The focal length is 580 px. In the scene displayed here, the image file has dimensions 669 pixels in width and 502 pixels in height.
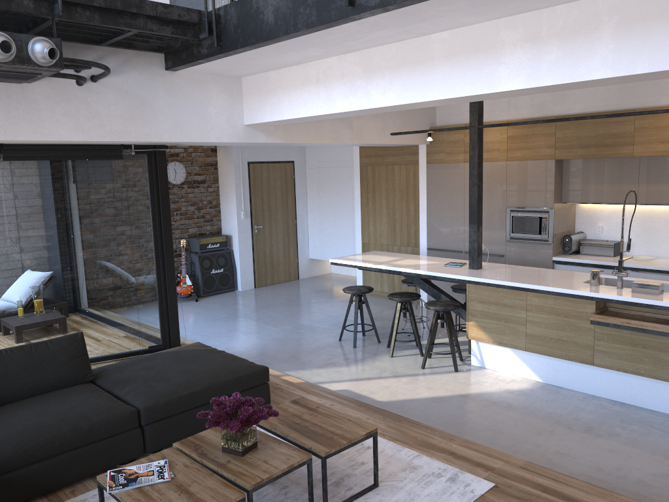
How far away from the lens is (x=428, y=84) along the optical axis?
409 cm

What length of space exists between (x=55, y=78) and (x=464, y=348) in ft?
15.2

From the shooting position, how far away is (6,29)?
163 inches

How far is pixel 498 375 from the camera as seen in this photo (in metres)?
5.45

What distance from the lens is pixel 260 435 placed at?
124 inches

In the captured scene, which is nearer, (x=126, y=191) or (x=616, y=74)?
(x=616, y=74)

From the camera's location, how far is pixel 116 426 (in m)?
3.48

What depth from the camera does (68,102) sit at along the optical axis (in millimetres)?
4523

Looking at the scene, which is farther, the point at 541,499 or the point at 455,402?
the point at 455,402

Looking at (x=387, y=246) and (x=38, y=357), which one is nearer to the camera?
(x=38, y=357)

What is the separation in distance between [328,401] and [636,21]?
10.5 feet

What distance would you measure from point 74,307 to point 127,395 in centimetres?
206

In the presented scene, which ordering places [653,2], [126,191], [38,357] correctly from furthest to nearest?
[126,191] > [38,357] > [653,2]

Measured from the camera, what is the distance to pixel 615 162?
6.32 meters

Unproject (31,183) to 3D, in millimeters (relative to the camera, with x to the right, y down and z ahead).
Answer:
(-2718, -686, 5189)

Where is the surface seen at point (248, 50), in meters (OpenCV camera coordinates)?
(-0.64, -1.57, 4.34)

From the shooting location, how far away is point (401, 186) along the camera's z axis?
8224mm

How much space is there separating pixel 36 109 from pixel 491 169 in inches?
199

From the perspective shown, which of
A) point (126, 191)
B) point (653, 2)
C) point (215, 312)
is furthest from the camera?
point (215, 312)

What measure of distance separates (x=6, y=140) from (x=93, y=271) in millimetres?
1612

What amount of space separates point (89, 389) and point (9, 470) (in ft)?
2.65

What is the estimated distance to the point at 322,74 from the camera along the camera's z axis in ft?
15.8

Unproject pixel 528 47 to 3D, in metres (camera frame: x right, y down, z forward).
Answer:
(1.18, -1.30, 3.54)
